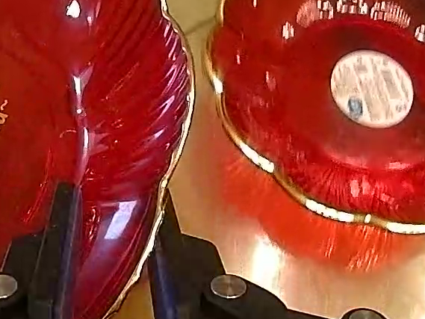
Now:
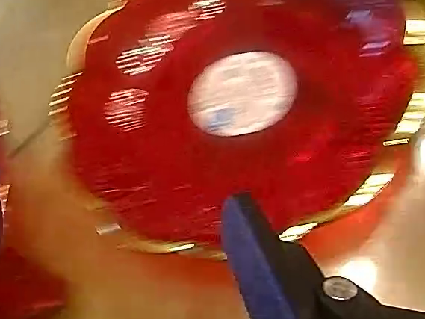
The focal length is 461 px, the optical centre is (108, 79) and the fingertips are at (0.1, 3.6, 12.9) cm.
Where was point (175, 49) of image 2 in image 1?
[317, 28]
